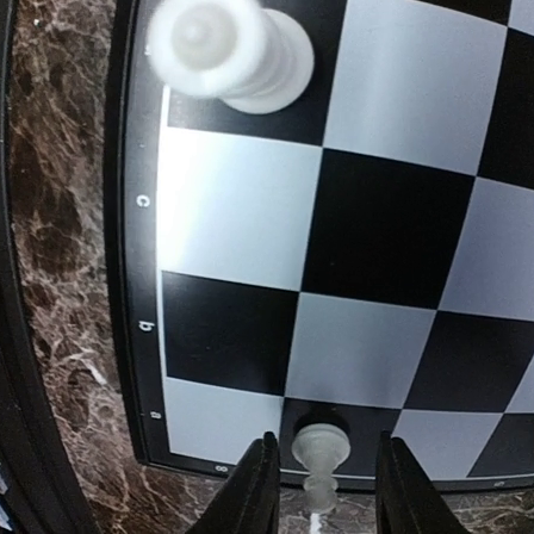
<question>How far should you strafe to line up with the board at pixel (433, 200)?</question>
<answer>right 2 centimeters</answer>
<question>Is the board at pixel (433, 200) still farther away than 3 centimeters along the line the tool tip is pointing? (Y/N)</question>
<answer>N</answer>
